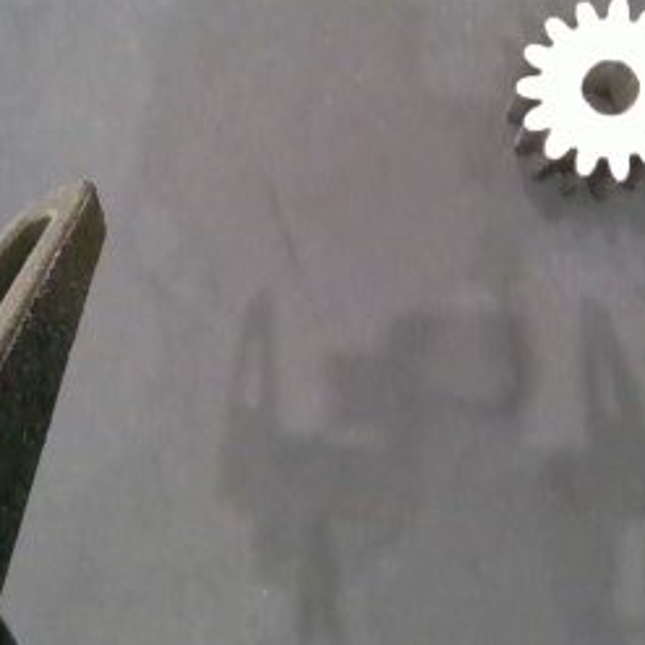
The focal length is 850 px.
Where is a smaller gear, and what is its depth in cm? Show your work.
Pixel: (591, 116)
Opposite edges: (587, 178), (631, 14)
Apparent size = √((631 − 587)² + (178 − 14)²) = 170 px
Actual size ≈ 4.7 cm
Depth = focal length × actual size ÷ apparent size = 850 × 4.7 ÷ 170 = 23.5 cm
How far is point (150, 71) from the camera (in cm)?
27.6
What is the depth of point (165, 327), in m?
0.270
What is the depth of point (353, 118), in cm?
27.0
